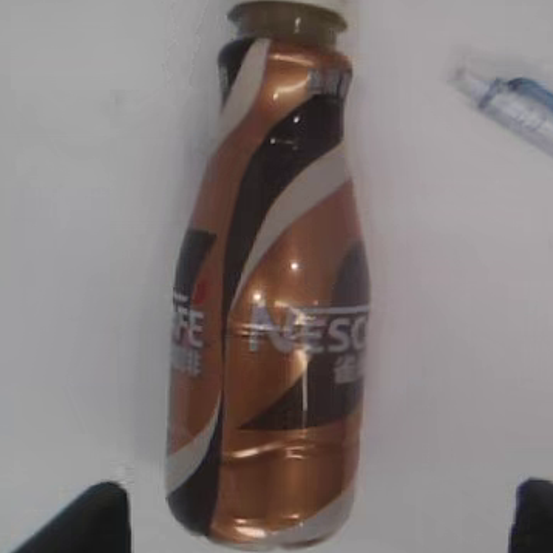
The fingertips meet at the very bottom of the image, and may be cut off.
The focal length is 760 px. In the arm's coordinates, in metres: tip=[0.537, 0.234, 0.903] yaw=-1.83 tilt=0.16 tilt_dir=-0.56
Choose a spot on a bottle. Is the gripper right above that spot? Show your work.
Bottle: pixel (271, 283)
Where the gripper would land: (303, 389)
Gap right in the image ≈ -0.008 m
Gap up in the image ≈ 0.028 m
Image right, in the arm's axes = (cos(yaw), sin(yaw)) = (cos(-1.83), sin(-1.83)) = (-0.256, -0.967)
Image up, in the arm's axes = (-sin(yaw), cos(yaw)) = (0.967, -0.256)
Move = gap right · image right + gap up · image up = -0.008 · (-0.256, -0.967) + 0.028 · (0.967, -0.256) = (0.029, 0.001) m
New position = tip + move = (0.537, 0.234) + (0.029, 0.001) = (0.566, 0.235) m
Distance to move = √(0.029² + 0.001²) = 0.029 m
Lined up (within 0.02 m)? 0.029 ≥ 0.02, so no
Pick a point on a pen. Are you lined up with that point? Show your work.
Pen: pixel (518, 105)
Where the gripper would land: (303, 389)
Gap right in the image ≈ 0.068 m
Gap up in the image ≈ 0.076 m
Image right, in the arm's axes = (cos(yaw), sin(yaw)) = (cos(-1.83), sin(-1.83)) = (-0.256, -0.967)
Image up, in the arm's axes = (-sin(yaw), cos(yaw)) = (0.967, -0.256)
Move = gap right · image right + gap up · image up = 0.068 · (-0.256, -0.967) + 0.076 · (0.967, -0.256) = (0.056, -0.085) m
New position = tip + move = (0.537, 0.234) + (0.056, -0.085) = (0.593, 0.149) m
Distance to move = √(0.056² + (-0.085)²) = 0.102 m
Lined up (within 0.02 m)? 0.102 ≥ 0.02, so no
